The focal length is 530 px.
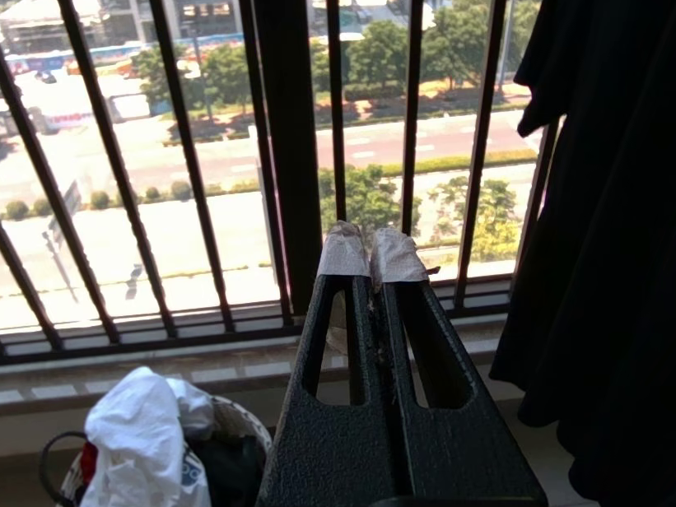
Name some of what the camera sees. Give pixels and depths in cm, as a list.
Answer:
- garment (143,466): 80.0 cm
- basket (242,425): 94.3 cm

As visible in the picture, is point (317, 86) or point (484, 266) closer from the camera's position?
point (317, 86)

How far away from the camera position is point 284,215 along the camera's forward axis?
1010 millimetres

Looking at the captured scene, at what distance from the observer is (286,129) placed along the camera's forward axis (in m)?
0.903

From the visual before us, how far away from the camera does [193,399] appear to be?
0.934 meters

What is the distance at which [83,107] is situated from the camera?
2.763ft

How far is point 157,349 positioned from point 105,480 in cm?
36.5

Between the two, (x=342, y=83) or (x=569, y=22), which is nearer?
(x=569, y=22)

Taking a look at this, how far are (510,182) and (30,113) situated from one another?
856 mm

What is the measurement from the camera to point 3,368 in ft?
3.691

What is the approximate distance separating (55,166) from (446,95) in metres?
0.676

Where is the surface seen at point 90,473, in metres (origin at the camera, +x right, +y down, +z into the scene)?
(-0.419, 0.373, 0.879)

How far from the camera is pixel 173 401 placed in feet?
2.783

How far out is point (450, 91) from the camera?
90.4cm

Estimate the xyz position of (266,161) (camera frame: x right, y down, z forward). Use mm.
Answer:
(-129, -162, 950)

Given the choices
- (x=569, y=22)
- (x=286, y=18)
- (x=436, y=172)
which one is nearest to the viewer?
(x=569, y=22)

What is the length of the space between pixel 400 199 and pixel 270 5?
423 millimetres

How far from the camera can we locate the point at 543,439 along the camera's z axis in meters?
1.224
